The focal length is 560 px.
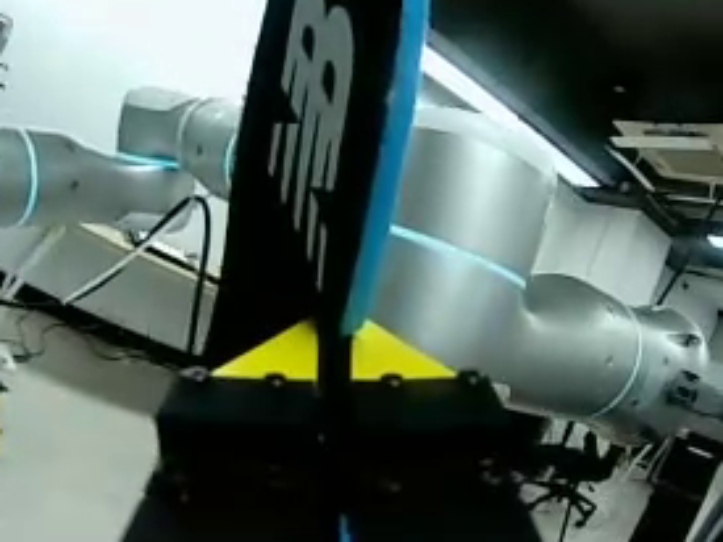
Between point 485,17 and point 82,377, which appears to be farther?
point 485,17

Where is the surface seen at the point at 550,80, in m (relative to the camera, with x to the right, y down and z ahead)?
(1.401, -1.326, 3.697)

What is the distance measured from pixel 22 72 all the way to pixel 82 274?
1178mm

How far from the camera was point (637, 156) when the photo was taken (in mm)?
3640

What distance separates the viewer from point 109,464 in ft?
6.414

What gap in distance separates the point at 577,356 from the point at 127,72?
294.3 cm

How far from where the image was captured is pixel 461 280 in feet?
1.074

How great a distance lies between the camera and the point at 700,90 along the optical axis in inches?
123.01

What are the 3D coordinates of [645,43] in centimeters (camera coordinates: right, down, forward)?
(193.1, -139.1, 311.9)

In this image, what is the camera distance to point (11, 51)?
2342 millimetres

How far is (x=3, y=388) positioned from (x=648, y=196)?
15.304 ft

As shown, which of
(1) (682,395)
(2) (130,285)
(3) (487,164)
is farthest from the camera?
(2) (130,285)

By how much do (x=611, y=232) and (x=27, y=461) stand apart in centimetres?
479.4

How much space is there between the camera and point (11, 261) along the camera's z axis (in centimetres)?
268.3

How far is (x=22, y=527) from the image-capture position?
131.9 centimetres

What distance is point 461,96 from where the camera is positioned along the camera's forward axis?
11.965ft

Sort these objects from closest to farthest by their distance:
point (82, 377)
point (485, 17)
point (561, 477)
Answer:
point (82, 377) → point (485, 17) → point (561, 477)

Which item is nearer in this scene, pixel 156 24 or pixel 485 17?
pixel 156 24

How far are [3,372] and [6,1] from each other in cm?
191.3

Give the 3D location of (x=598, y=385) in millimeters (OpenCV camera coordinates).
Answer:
(194, 106, 431)

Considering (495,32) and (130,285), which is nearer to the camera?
(130,285)

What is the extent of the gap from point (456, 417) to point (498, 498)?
16 millimetres

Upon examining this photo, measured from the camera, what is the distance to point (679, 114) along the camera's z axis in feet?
10.917
